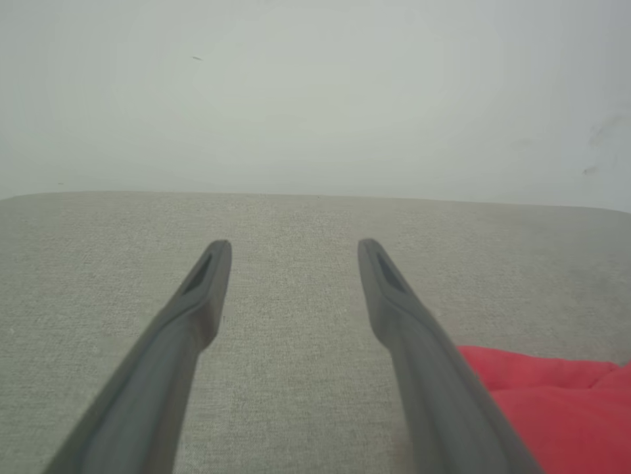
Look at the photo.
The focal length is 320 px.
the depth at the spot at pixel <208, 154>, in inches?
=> 23.3 in.
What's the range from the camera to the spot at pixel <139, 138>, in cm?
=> 56.0 cm.
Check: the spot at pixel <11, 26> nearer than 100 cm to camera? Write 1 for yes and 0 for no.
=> 1
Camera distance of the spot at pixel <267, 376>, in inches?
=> 8.7 in.
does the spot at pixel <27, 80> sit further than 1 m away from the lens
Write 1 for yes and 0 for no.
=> 0
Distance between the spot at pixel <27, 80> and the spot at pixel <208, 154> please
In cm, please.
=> 30.7 cm.
